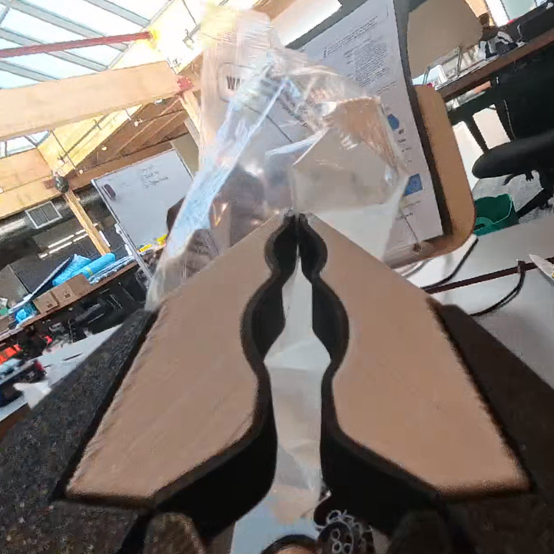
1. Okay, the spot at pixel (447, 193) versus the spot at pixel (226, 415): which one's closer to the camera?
spot at pixel (226, 415)
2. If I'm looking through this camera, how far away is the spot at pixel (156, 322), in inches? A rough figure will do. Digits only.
4
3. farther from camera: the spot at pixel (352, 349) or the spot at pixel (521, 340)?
spot at pixel (521, 340)
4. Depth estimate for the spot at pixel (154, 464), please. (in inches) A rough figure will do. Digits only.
3
